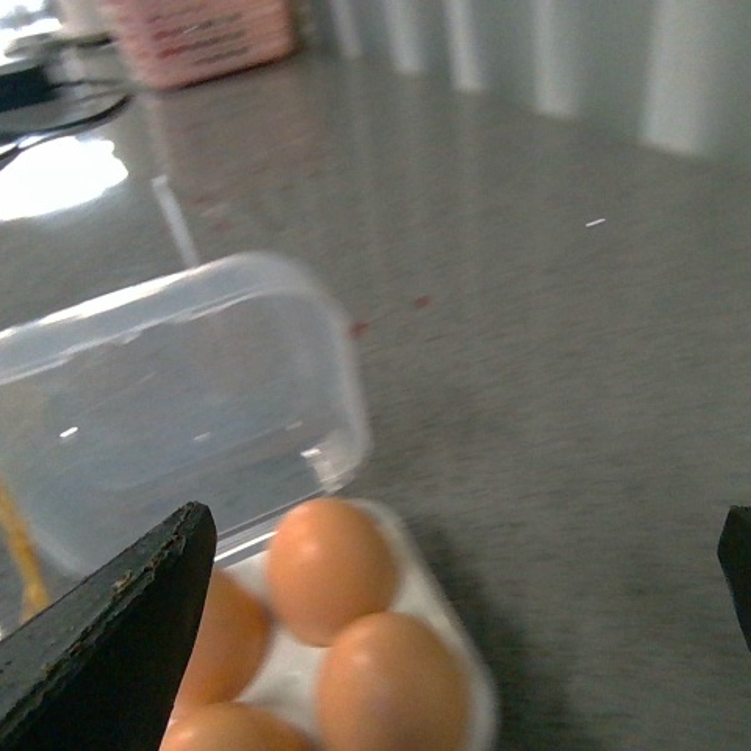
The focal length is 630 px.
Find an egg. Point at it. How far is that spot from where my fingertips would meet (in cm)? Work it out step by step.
Where the fingertips would meet: at (455, 523), depth ≈ 10.0 cm
Egg: at (393, 684), depth ≈ 14.8 cm
Ahead = object depth - fingertip depth = 14.8 - 10.0 = 4.8 cm
Right of the fingertips ≈ -1.1 cm
Down from the fingertips ≈ 4.9 cm
Total distance = √(ahead² + right² + down²) = √(4.8² + (-1.1)² + 4.9²) = 6.9 cm
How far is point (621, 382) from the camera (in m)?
0.30
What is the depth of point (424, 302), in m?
0.38
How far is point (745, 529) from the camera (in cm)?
9.4
